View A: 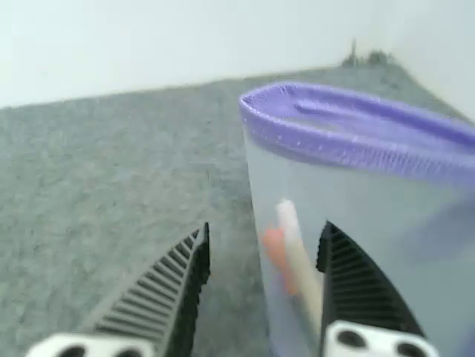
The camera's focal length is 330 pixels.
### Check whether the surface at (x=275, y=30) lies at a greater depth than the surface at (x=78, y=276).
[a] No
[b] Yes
b

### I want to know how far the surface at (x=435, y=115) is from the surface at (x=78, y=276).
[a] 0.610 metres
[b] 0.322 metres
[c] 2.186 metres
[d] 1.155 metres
a

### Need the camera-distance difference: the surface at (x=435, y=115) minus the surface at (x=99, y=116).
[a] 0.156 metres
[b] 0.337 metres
a

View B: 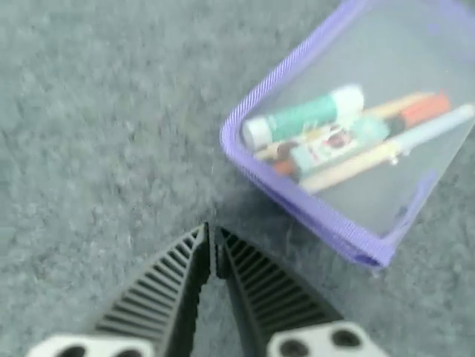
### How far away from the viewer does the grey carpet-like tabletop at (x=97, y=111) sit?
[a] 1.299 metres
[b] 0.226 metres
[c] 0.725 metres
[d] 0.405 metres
b

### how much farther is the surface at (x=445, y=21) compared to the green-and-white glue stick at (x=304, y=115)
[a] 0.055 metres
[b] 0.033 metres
a

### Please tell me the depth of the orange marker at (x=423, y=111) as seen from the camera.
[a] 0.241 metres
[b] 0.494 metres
a

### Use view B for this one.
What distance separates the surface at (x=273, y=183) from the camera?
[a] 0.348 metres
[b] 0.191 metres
b

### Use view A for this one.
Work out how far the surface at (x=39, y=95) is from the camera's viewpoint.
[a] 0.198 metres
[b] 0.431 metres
b

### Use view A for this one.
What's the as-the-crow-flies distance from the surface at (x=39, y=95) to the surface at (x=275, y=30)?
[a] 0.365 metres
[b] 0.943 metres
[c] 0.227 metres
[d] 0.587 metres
a

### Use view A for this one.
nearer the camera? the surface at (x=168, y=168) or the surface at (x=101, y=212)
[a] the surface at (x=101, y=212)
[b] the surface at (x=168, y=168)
a

